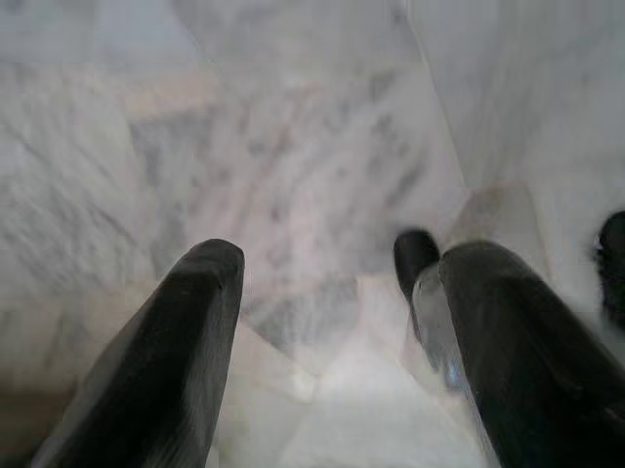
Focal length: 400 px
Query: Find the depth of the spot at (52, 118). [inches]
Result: 27.9
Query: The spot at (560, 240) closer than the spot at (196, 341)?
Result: No
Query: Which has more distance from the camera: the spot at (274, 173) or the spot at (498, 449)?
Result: spot at (274, 173)
